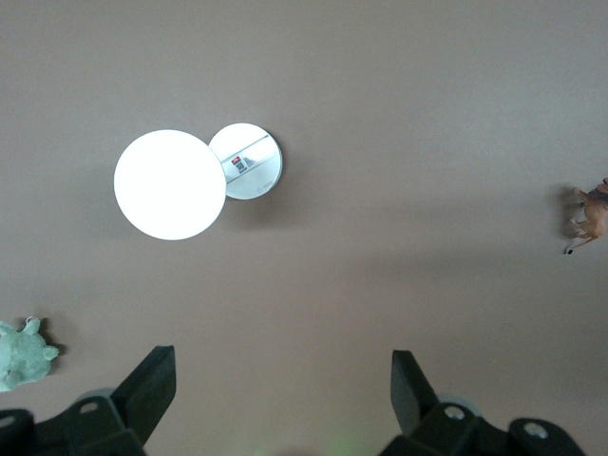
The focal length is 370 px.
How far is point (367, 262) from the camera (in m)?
0.632
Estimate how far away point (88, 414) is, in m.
0.101
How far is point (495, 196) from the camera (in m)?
0.610
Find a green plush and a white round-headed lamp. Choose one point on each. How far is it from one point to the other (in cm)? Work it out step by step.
Green plush: at (26, 356), depth ≈ 62.7 cm
White round-headed lamp: at (169, 180), depth ≈ 39.3 cm
Difference in the image plane ≈ 43.0 cm
Depth difference = 62.7 - 39.3 = 23.4 cm
Straight-line distance = √(difference in the image plane² + depth difference²) = √(43.0² + 23.4²) = 49.0 cm
